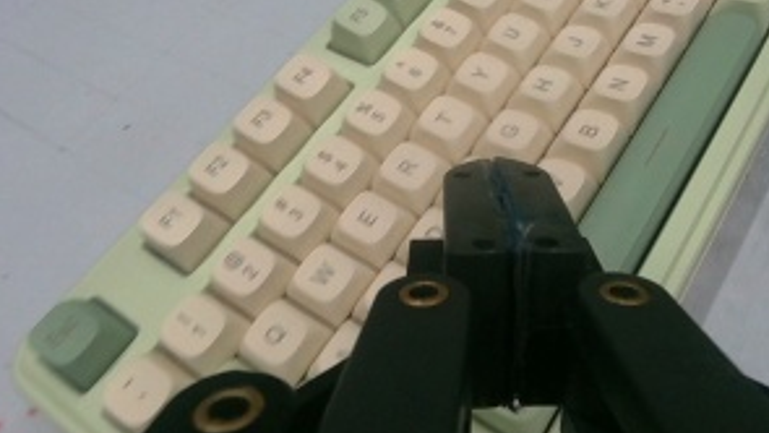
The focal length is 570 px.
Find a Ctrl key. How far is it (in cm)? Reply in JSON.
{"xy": [79, 337], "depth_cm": 13.9}
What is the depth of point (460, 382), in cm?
6.3
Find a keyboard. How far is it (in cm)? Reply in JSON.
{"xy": [577, 53], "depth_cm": 16.7}
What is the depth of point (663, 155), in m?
0.148
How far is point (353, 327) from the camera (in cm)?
13.8
